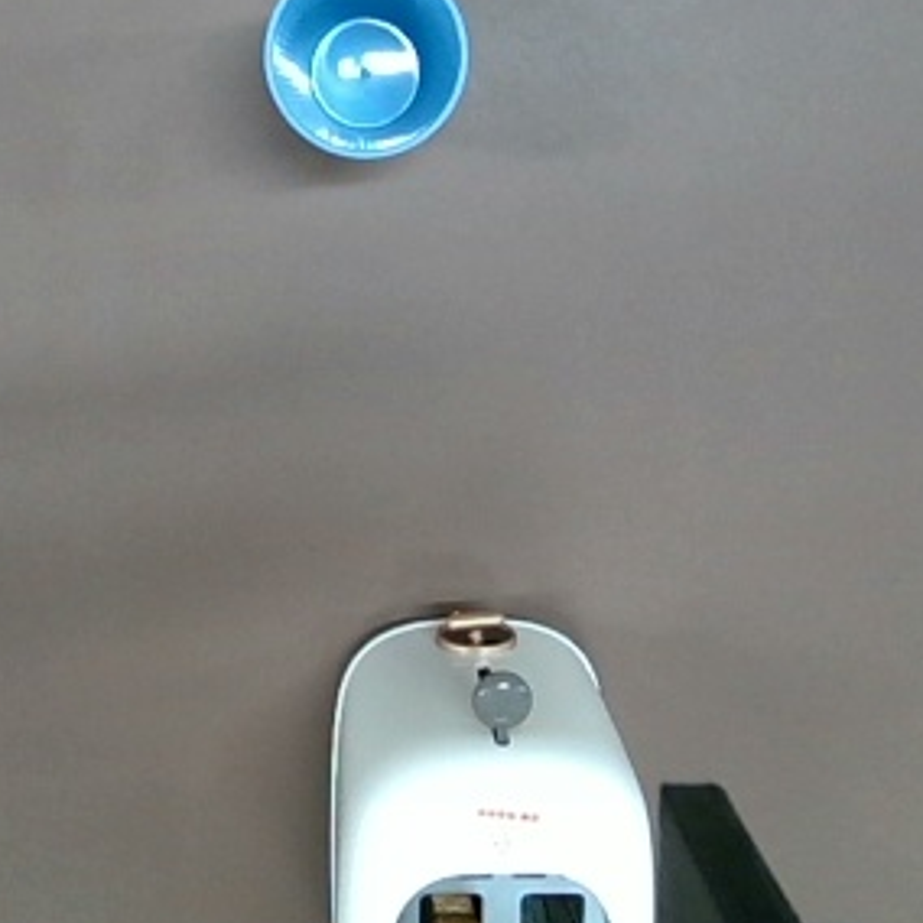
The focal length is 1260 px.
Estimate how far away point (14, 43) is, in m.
0.610
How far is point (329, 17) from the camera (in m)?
0.576
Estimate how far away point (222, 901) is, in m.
0.684
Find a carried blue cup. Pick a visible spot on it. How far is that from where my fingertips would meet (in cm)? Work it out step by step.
Where the fingertips would meet: at (289, 810), depth ≈ 16.4 cm
Carried blue cup: at (368, 47), depth ≈ 59.0 cm
Forward = object depth - fingertip depth = 59.0 - 16.4 = 42.6 cm
Right of the fingertips ≈ 0.9 cm
Down from the fingertips ≈ -20.3 cm
Distance = sqrt(forward^2 + right^2 + down^2) = sqrt(42.6^2 + 0.9^2 + (-20.3)^2) = 47.2 cm
